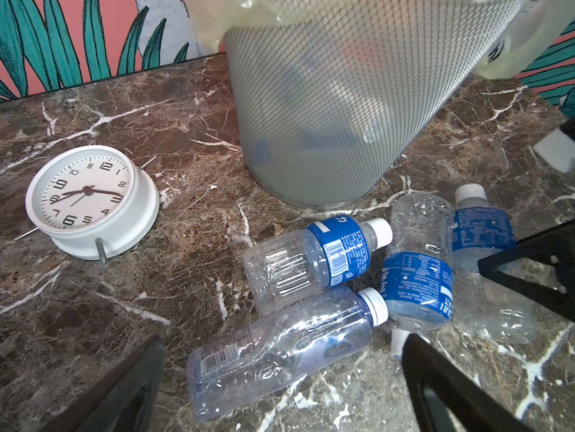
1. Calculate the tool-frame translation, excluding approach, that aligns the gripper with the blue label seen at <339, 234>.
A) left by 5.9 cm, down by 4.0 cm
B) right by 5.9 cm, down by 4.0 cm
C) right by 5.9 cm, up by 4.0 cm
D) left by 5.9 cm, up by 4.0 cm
B
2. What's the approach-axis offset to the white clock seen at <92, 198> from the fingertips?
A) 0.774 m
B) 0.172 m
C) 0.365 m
B
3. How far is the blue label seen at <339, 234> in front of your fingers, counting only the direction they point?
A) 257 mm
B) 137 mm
B
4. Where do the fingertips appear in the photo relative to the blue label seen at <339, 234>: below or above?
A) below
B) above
A
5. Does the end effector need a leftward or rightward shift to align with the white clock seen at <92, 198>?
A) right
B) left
B
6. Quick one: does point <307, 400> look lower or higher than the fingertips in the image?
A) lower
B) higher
A
